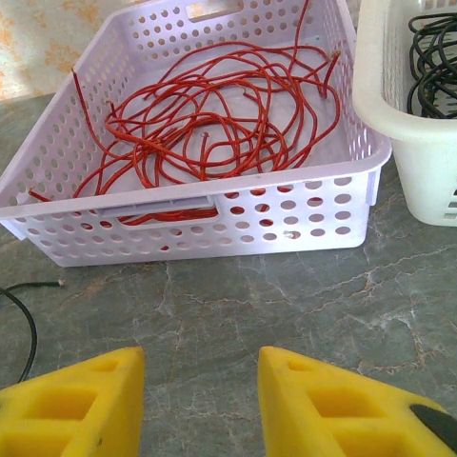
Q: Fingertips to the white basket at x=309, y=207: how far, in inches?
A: 5.4
